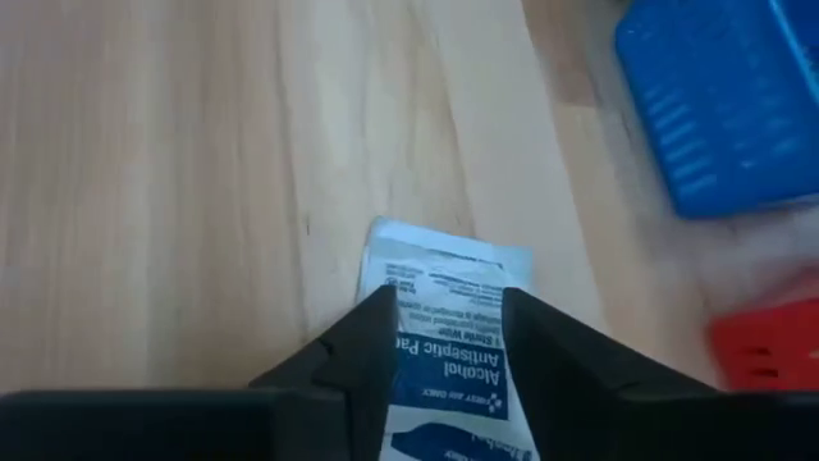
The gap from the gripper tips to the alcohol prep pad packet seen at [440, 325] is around 0.4 inches.
